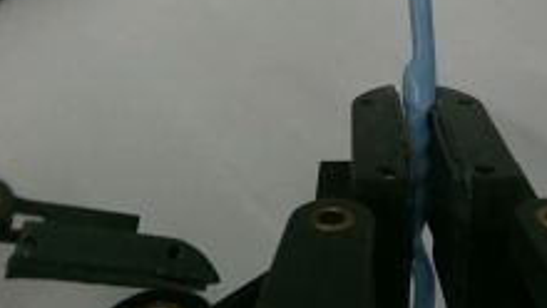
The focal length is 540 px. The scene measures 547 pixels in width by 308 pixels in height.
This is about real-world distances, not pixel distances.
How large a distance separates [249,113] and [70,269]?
95mm

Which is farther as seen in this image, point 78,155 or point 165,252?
point 78,155

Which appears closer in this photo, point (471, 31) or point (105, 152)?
point (471, 31)

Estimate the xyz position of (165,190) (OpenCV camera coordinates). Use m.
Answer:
(-0.037, 0.012, 0.202)

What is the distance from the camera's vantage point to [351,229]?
7.1cm

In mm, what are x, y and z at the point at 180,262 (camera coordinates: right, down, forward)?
(-19, 23, 124)

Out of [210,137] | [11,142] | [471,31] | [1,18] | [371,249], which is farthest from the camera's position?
[1,18]

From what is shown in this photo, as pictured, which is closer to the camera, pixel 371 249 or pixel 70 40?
pixel 371 249

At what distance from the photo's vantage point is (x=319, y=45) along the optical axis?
201mm

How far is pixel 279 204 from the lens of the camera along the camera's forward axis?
0.588ft

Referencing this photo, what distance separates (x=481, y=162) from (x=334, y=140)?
4.08 inches

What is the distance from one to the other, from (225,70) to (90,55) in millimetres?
74

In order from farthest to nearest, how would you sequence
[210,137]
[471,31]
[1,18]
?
[1,18] → [210,137] → [471,31]

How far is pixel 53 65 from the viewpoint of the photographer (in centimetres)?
26.3

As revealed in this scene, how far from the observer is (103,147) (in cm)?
22.5

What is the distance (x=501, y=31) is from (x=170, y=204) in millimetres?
129

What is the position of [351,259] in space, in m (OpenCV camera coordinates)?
(0.010, 0.013, 0.065)

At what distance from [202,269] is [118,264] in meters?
0.018

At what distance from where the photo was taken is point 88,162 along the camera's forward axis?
225 millimetres

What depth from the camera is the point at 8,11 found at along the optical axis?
0.300 m

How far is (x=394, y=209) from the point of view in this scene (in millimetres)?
79

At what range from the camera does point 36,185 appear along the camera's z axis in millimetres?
232
